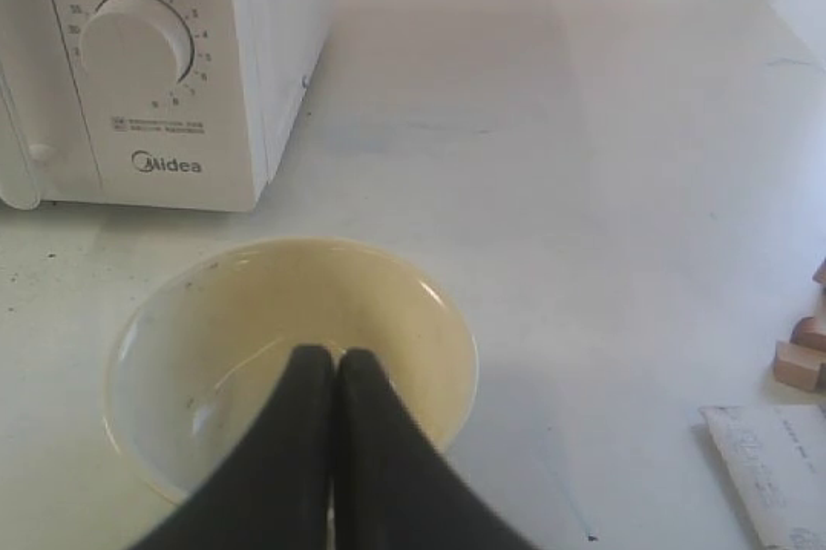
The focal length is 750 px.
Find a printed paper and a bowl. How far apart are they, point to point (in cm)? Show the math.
Printed paper: pixel (771, 474), depth ~ 27.1 cm
Bowl: pixel (213, 366), depth ~ 31.5 cm
Gap in the image plane ~ 20.7 cm
Depth gap = 31.5 - 27.1 = 4.4 cm
Total distance = sqrt(gap in the image plane**2 + depth gap**2) = sqrt(20.7**2 + 4.4**2) = 21.2 cm
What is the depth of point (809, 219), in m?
0.387
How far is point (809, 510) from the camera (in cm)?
25.8
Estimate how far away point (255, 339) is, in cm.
32.6
